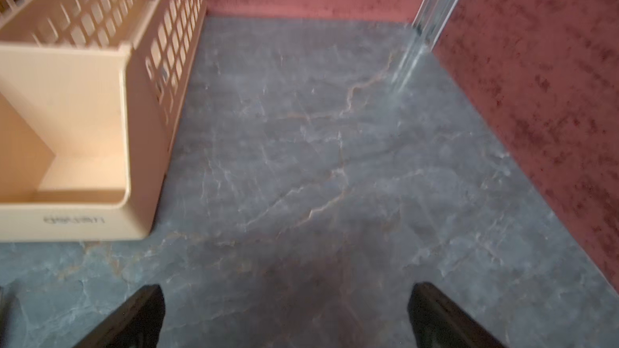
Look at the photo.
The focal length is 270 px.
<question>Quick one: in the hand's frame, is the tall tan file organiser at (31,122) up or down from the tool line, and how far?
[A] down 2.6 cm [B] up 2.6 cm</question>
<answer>[B]</answer>
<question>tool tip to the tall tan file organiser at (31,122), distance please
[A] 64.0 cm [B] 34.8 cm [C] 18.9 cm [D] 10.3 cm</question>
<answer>[C]</answer>
